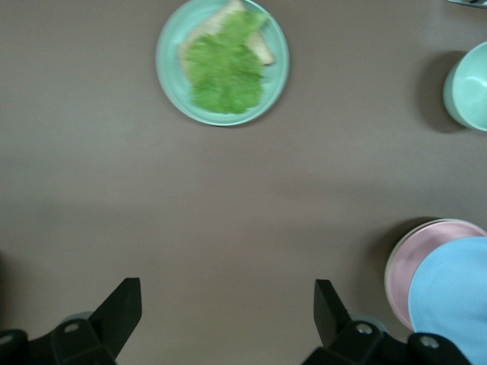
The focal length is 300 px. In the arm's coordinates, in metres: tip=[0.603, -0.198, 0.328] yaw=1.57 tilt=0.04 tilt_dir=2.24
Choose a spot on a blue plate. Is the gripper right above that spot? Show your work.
Blue plate: pixel (449, 284)
Where the gripper would land: (234, 209)
Error right in the picture ≈ 0.328 m
Error up in the picture ≈ -0.112 m
Picture right, in the arm's axes = (cos(yaw), sin(yaw)) = (cos(1.57), sin(1.57)) = (0.001, 1.000)
Picture up, in the arm's axes = (-sin(yaw), cos(yaw)) = (-1.000, 0.001)
Move = error right × picture right + error up × picture up = 0.328 × (0.001, 1.000) + (-0.112) × (-1.000, 0.001) = (0.112, 0.328) m
Goal = tip + move = (0.603, -0.198) + (0.112, 0.328) = (0.715, 0.130) m
Distance to move = √(0.112² + 0.328²) = 0.347 m
Lined up (within 0.02 m)? 0.347 ≥ 0.02, so no
